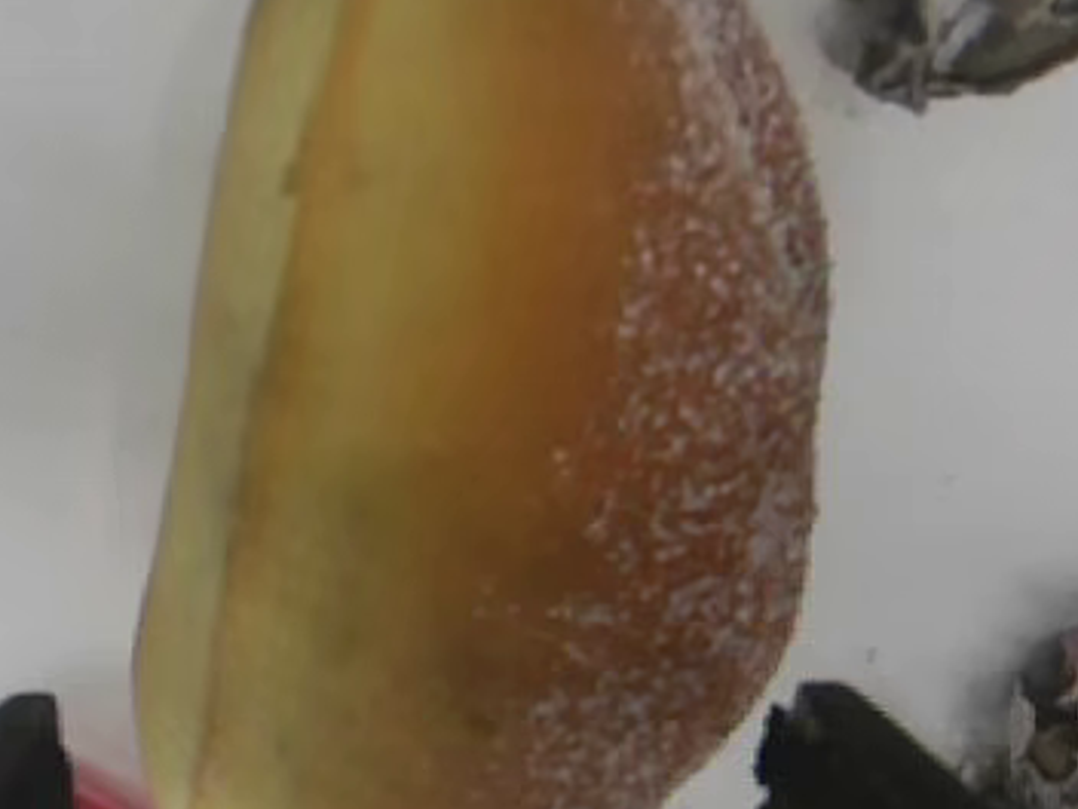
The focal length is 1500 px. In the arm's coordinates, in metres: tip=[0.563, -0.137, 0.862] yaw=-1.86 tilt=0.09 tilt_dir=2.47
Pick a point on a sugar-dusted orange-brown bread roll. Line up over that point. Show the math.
Sugar-dusted orange-brown bread roll: pixel (479, 574)
Where the gripper would land: (414, 654)
Gap right in the picture ≈ 0.005 m
Gap up in the picture ≈ 0.009 m
Picture right, in the arm's axes = (cos(yaw), sin(yaw)) = (cos(-1.86), sin(-1.86)) = (-0.285, -0.958)
Picture up, in the arm's axes = (-sin(yaw), cos(yaw)) = (0.958, -0.285)
Move = gap right × picture right + gap up × picture up = 0.005 × (-0.285, -0.958) + 0.009 × (0.958, -0.285) = (0.007, -0.007) m
Target = tip + move = (0.563, -0.137) + (0.007, -0.007) = (0.570, -0.144) m
Length of the move = √(0.007² + (-0.007)²) = 0.010 m
Lined up to begin with (within 0.02 m)? 0.010 < 0.02, so yes
